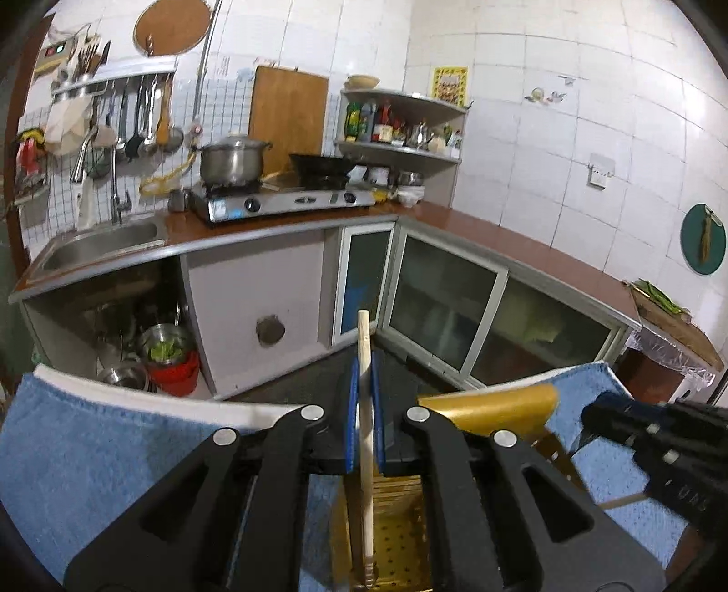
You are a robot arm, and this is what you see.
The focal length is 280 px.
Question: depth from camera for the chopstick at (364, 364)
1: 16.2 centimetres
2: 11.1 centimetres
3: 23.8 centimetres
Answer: 2

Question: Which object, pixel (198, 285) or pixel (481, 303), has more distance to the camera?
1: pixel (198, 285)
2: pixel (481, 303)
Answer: 2

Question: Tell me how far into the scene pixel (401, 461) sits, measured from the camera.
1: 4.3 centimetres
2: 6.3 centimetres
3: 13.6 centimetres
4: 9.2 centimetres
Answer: 2

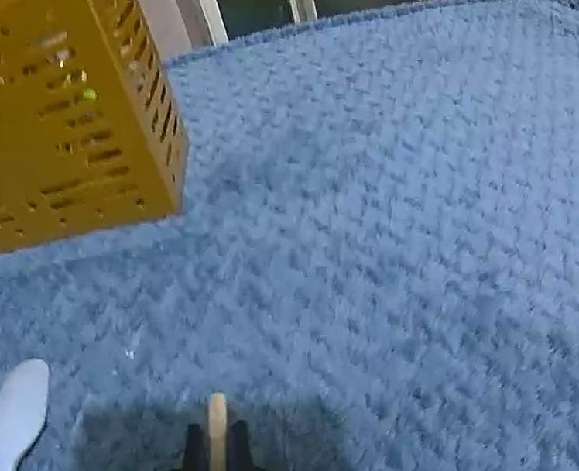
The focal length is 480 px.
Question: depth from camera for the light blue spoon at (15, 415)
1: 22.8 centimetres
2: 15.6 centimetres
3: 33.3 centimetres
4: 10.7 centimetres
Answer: 2

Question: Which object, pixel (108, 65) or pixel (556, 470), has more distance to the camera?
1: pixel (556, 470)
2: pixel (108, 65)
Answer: 2

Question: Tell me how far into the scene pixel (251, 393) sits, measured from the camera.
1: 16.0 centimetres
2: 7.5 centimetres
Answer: 1

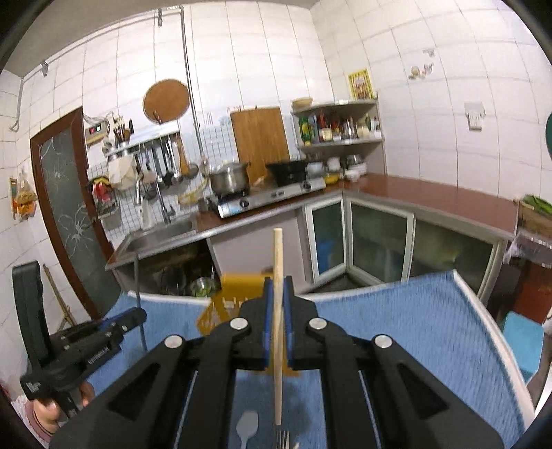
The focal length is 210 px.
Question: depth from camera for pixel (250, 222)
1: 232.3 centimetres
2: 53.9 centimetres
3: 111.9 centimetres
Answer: 3

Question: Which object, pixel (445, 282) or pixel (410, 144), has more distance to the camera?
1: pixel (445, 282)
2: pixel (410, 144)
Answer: 2

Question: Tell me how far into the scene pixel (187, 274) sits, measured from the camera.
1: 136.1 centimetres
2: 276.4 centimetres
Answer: 1

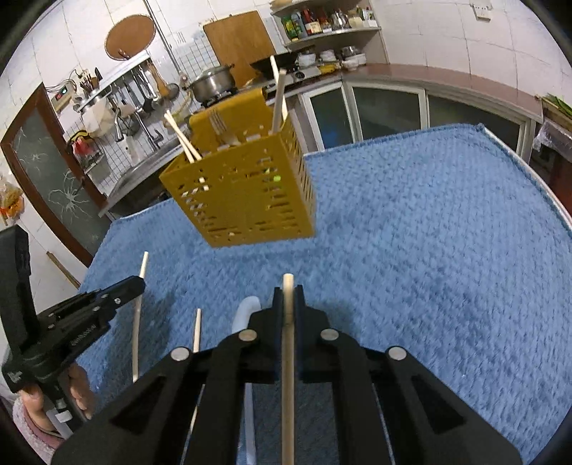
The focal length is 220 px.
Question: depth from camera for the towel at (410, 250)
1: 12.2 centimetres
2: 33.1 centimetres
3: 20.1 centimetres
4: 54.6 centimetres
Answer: 3

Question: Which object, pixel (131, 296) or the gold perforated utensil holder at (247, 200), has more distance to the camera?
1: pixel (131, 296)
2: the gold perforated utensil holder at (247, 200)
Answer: 2

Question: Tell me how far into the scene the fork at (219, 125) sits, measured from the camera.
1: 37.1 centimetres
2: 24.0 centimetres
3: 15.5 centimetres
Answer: 2

